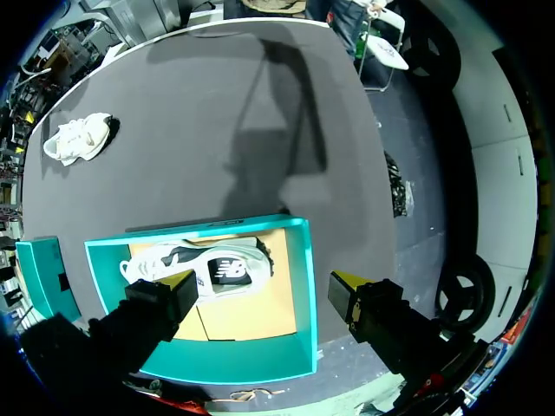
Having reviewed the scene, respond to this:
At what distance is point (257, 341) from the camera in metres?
0.339

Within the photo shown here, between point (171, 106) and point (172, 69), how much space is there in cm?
13.4

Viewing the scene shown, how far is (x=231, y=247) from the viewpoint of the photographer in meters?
0.278

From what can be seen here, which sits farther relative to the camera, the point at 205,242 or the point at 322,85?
the point at 322,85

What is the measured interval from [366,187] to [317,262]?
7.98 inches

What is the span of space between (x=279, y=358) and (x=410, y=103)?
2.276 metres

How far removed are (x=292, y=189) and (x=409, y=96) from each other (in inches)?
82.83

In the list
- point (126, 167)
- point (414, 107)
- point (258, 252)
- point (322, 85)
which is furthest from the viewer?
point (414, 107)

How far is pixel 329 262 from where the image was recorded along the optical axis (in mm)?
373

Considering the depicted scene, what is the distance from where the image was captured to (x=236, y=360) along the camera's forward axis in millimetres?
278

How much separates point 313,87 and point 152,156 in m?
0.408

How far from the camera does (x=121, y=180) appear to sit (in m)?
0.322

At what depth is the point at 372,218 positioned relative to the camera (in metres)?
0.385

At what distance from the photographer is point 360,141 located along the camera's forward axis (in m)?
0.383

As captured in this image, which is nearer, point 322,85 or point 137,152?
point 137,152

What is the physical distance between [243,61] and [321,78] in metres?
0.203

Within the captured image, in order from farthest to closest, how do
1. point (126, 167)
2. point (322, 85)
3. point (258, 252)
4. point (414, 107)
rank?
point (414, 107)
point (322, 85)
point (126, 167)
point (258, 252)

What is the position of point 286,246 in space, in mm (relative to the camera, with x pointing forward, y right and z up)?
(359, 30, -78)

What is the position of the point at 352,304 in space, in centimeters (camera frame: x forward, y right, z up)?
(7.6, 4.1, -4.9)

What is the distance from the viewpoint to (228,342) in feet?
1.098

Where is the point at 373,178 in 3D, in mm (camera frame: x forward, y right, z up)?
(386, 242, 68)

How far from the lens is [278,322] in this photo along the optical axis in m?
0.355

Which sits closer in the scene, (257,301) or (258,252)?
(258,252)
